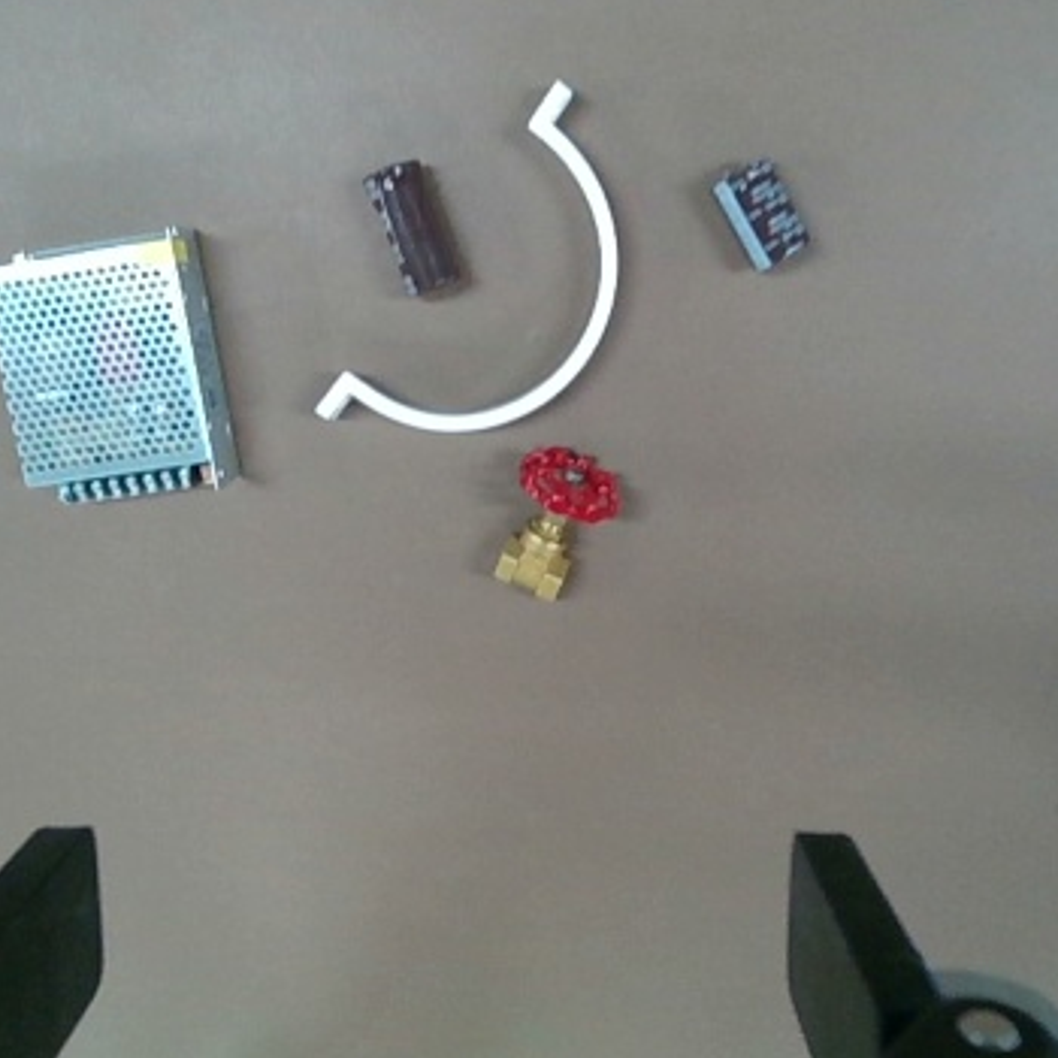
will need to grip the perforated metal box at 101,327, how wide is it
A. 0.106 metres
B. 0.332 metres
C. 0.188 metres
A.
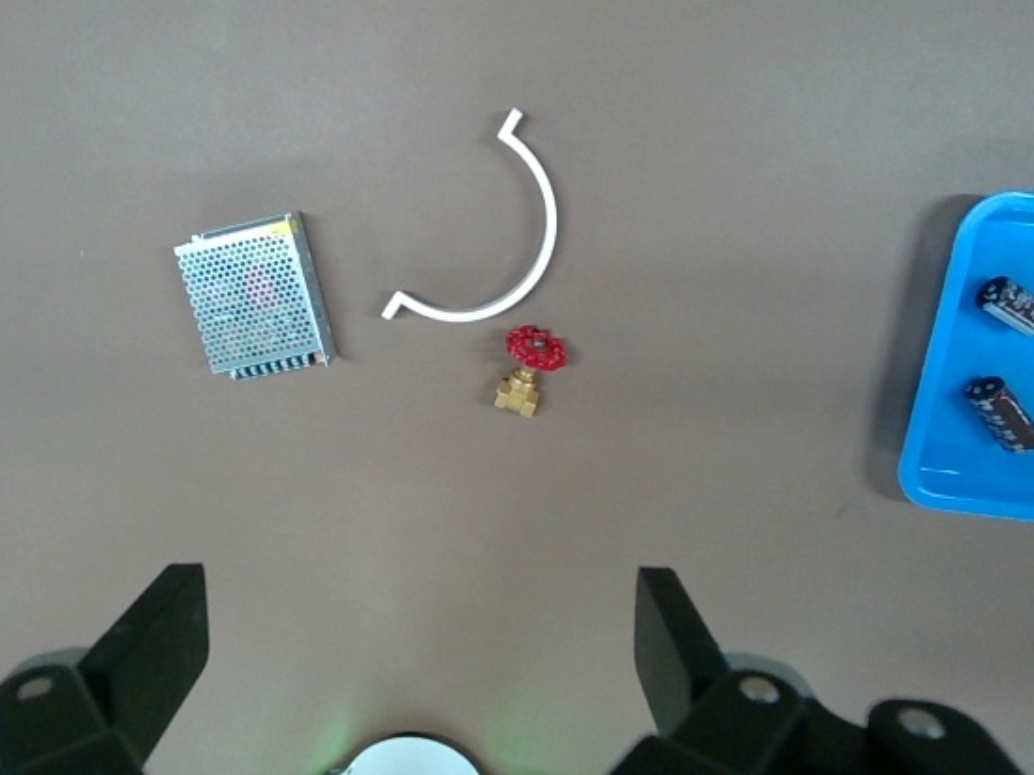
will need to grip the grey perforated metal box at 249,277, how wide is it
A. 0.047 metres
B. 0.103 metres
B.
